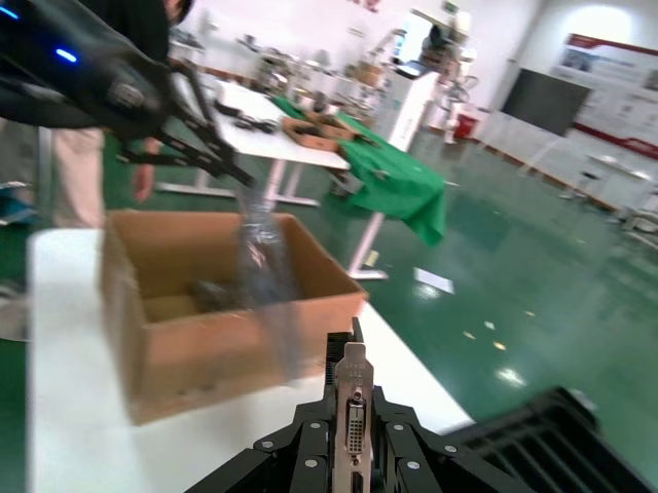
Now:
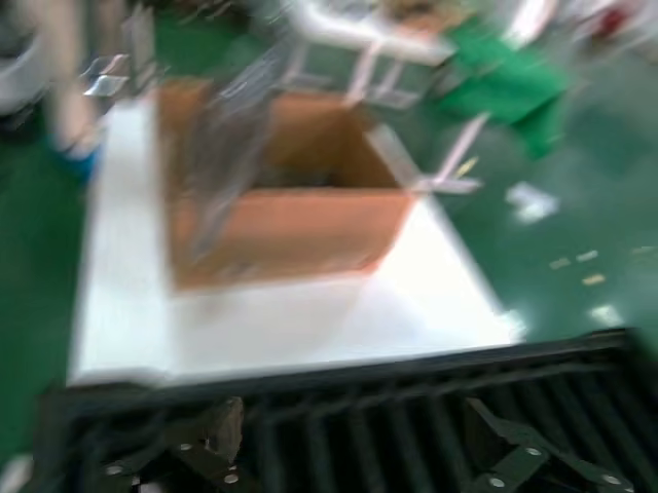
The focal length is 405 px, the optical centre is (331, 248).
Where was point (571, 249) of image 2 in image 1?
[473, 321]
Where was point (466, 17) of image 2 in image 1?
[353, 136]
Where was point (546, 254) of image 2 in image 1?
[454, 330]
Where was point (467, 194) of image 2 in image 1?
[376, 284]
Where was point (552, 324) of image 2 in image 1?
[475, 395]
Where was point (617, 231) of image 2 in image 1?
[505, 301]
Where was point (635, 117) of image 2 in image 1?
[494, 205]
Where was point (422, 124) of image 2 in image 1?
[325, 224]
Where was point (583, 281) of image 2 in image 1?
[494, 350]
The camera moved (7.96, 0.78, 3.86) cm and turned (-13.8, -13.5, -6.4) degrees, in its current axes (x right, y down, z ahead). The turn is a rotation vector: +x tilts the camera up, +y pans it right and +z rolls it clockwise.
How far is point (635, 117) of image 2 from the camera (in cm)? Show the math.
In image 1: (494, 205)
Lens distortion: small
With the camera's turn undone = (494, 205) rotated by (13.8, 13.5, 6.4) degrees = (644, 116)
Disparity in x = 644 - 635 = 9 px, too small to triangulate
Estimated depth: about 451.3 cm
